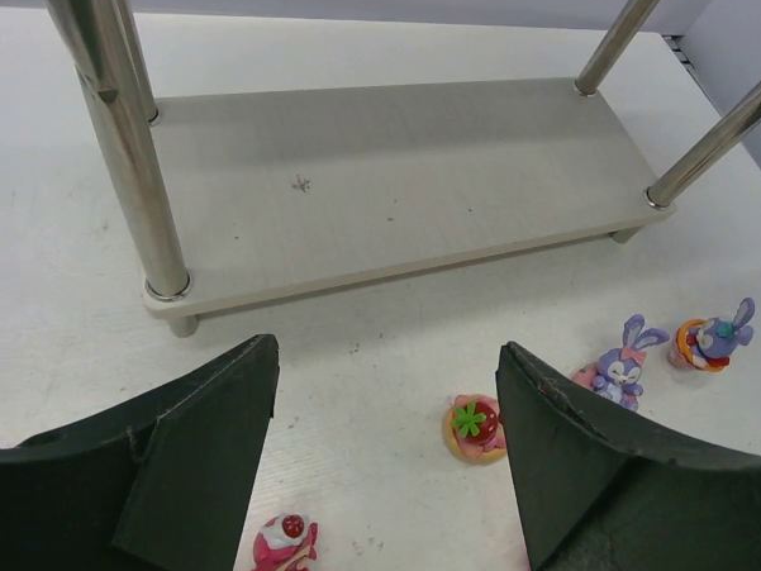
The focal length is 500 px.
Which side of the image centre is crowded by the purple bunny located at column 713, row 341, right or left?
Right.
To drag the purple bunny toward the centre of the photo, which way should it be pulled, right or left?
Left.
